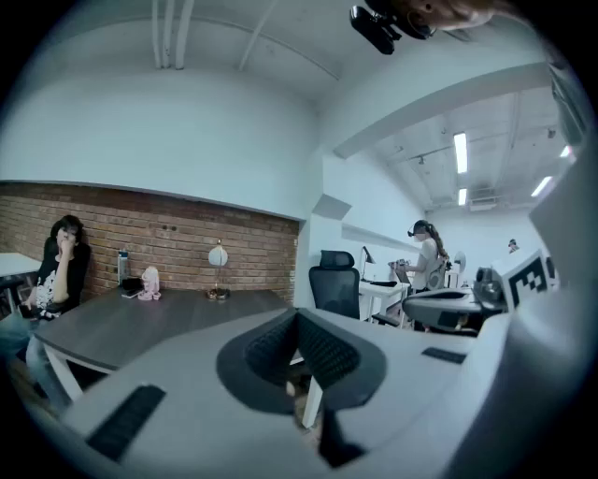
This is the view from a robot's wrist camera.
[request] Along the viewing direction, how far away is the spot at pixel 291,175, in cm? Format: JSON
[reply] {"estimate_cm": 122.3}
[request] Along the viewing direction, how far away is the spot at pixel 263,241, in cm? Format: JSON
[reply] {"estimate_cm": 119.9}
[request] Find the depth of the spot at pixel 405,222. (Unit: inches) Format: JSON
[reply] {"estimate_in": 110.8}
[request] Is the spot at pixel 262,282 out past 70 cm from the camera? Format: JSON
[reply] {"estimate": true}
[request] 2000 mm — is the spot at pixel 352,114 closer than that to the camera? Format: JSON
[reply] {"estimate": true}
